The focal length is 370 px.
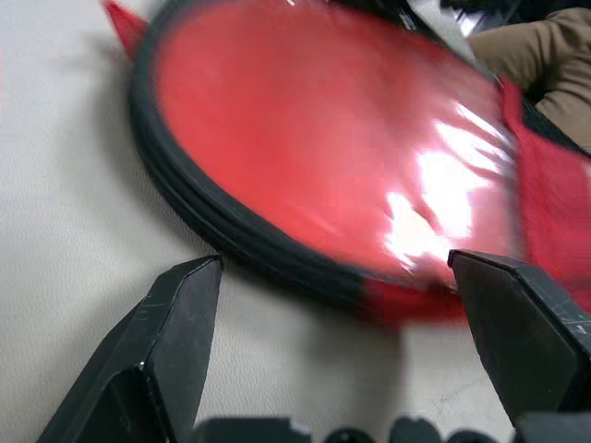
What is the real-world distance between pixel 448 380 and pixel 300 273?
5.7 centimetres

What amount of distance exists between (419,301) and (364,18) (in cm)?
15.8

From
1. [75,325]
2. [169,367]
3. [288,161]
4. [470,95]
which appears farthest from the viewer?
[470,95]

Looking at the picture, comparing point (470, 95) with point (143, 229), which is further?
point (470, 95)

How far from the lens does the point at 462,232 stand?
0.12 m

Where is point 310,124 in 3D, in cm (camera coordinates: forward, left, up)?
(13.3, -0.5, 3.6)

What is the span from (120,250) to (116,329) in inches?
1.64

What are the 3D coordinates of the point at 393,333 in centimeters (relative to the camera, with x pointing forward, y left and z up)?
(11.1, -3.0, -3.4)

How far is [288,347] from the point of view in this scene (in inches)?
3.89

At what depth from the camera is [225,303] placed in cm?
10.1

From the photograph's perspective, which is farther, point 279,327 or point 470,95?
point 470,95

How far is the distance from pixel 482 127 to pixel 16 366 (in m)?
0.19

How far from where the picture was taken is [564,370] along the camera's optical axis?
0.06m

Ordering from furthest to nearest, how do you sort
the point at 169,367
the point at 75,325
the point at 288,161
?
the point at 288,161 → the point at 75,325 → the point at 169,367

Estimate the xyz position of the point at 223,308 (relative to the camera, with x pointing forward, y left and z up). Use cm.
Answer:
(10.0, 2.0, -2.4)

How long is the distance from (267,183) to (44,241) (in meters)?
0.06

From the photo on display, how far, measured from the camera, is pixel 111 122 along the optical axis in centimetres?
12.4

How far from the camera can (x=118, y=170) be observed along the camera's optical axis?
11.4cm

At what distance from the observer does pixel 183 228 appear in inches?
4.25

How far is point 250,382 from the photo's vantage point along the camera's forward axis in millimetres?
91

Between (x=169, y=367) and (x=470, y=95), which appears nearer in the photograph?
(x=169, y=367)

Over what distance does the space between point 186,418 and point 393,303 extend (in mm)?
57

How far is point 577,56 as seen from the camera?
767 millimetres
